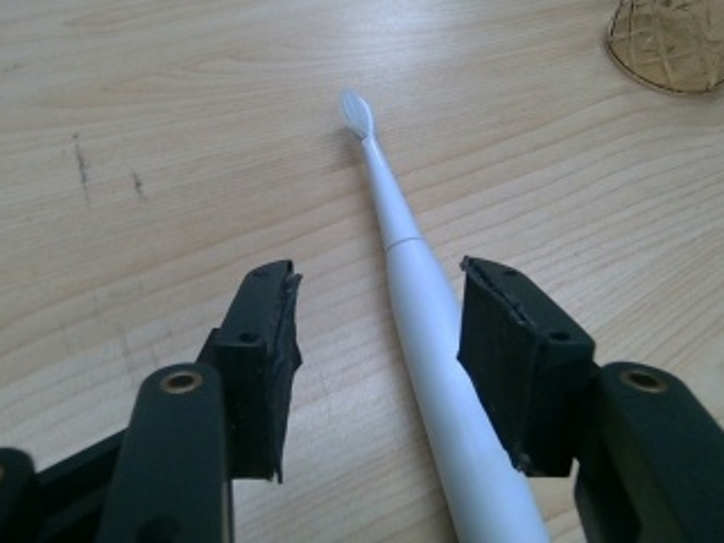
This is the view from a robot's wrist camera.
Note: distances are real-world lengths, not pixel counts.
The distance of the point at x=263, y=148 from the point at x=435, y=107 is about 3.5 inches.
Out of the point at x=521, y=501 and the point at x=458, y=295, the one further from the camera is the point at x=458, y=295.
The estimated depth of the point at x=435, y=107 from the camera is 9.8 inches.
